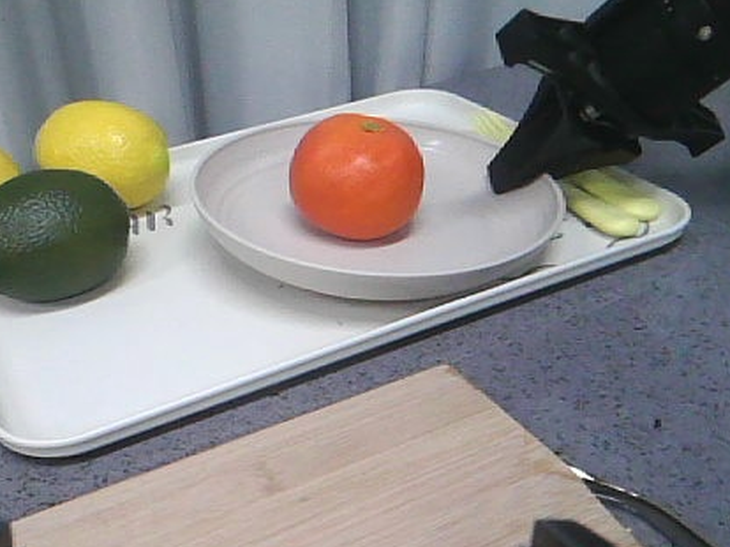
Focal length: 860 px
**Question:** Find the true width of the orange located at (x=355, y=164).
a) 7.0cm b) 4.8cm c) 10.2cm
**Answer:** a

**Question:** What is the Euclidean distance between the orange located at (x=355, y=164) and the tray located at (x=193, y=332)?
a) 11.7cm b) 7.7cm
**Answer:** a

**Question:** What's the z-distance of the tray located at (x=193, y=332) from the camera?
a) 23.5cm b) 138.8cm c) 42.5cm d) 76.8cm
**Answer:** c

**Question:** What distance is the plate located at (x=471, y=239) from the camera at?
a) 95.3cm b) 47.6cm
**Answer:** b

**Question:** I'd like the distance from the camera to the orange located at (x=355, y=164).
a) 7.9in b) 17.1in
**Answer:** b

